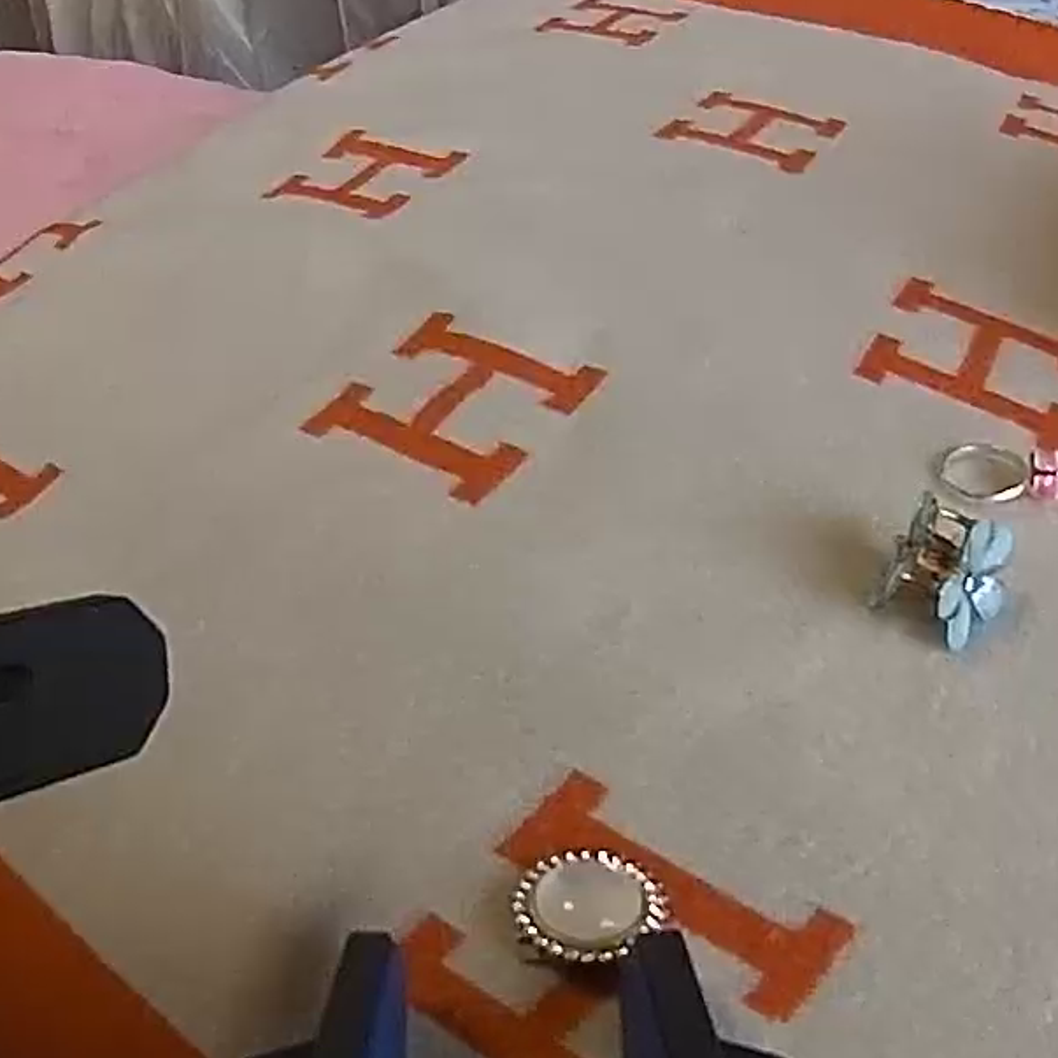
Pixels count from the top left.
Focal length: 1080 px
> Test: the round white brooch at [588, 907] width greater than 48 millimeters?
Nope.
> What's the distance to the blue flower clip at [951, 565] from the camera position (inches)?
5.9 inches.
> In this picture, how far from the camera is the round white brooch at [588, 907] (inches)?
5.3 inches.
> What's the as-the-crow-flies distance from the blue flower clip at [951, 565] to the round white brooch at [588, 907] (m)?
0.074 meters.
